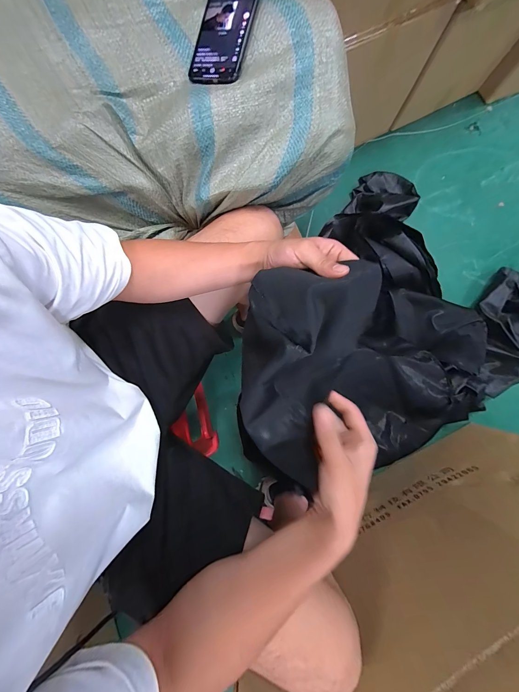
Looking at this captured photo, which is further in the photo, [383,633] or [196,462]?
[196,462]

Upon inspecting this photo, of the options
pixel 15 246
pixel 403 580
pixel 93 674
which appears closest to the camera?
pixel 15 246

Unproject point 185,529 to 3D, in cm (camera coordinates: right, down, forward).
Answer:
(-12.4, 29.0, 49.9)

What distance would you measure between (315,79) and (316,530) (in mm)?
568

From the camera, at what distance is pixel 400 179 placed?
93.9 centimetres

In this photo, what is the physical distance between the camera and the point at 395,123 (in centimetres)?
98.4

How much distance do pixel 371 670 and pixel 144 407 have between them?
442 mm

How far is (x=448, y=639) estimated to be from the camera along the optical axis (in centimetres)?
40.3

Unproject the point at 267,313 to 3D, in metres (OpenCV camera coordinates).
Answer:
(0.007, -0.044, 0.339)

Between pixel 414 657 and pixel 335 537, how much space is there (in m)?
0.217

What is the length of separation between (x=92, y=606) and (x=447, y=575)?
1.671ft

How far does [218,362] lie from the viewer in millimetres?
936

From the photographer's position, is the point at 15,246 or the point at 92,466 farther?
the point at 92,466

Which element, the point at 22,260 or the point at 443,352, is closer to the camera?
the point at 22,260

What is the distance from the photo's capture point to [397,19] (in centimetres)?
60.4

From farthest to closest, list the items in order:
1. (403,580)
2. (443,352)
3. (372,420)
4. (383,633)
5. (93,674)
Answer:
1. (443,352)
2. (372,420)
3. (403,580)
4. (383,633)
5. (93,674)

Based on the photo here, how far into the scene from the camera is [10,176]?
38.9 cm

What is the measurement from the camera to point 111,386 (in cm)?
41.2

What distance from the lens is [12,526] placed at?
266 mm

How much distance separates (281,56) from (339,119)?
4.49 inches

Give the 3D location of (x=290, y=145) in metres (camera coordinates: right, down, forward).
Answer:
(0.042, -0.286, 0.372)

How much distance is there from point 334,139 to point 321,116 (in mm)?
36

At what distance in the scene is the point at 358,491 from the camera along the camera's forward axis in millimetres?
338
